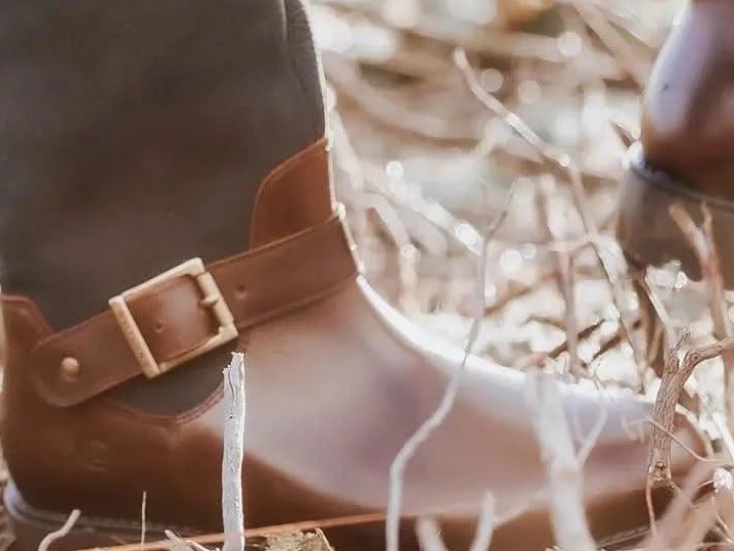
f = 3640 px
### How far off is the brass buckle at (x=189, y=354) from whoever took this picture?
around 1.404 meters

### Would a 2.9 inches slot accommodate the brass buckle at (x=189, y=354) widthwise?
yes

